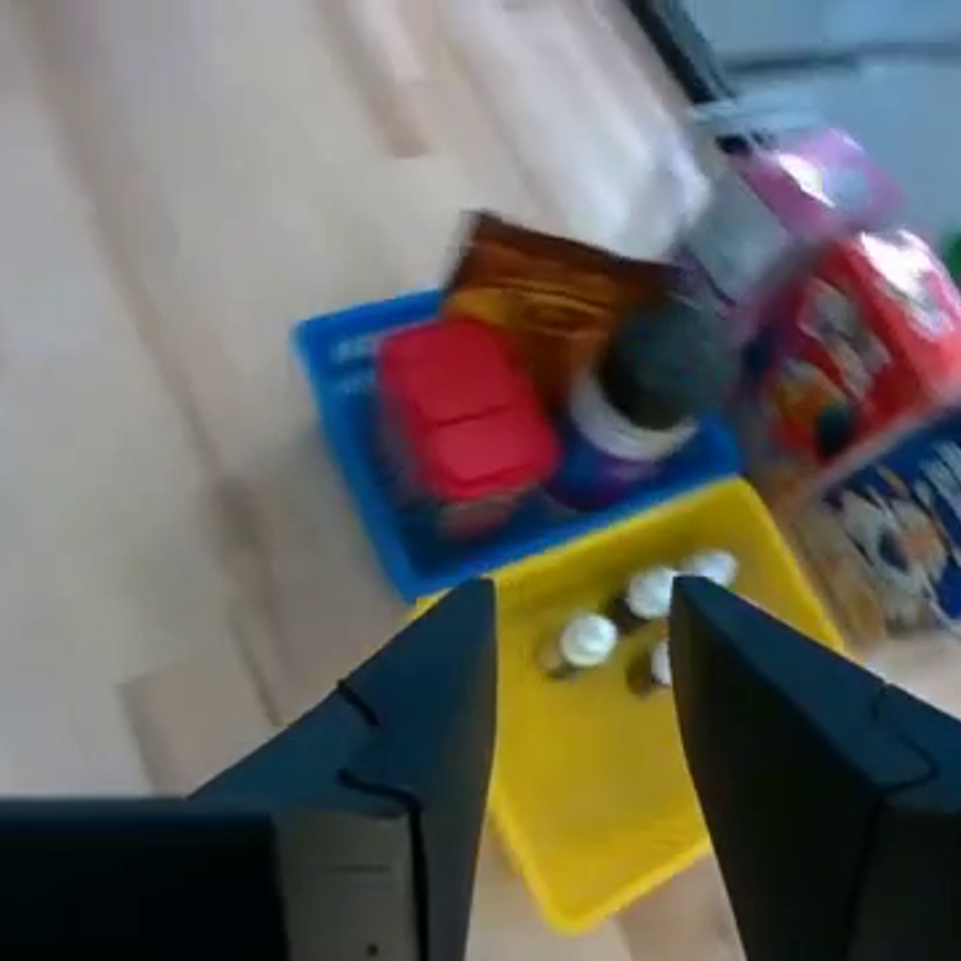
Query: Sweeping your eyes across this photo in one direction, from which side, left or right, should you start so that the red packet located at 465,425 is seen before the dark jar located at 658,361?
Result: Left.
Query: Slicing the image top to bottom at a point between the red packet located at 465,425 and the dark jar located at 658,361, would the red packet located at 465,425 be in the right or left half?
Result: Left.
